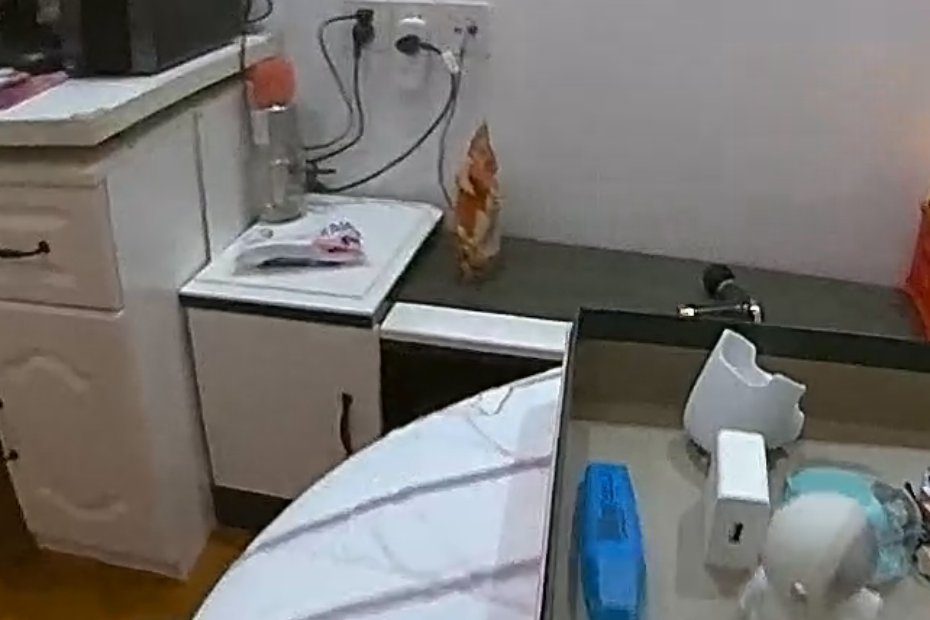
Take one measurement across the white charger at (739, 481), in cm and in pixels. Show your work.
Physical size ≈ 6.2 cm
Edges: (736, 568), (742, 430)
Size in pixels = √((742 − 736)² + (568 − 430)²) = 138 px
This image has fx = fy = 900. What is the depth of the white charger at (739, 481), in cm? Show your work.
Depth = focal length × physical size ÷ size in pixels = 900 × 6.2 ÷ 138 = 40.4 cm
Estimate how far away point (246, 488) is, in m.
1.370
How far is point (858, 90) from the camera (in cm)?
132.4
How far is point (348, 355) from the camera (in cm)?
121.3
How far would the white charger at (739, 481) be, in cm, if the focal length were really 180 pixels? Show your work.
Depth = focal length × physical size ÷ size in pixels = 180 × 6.2 ÷ 138 = 8.1 cm
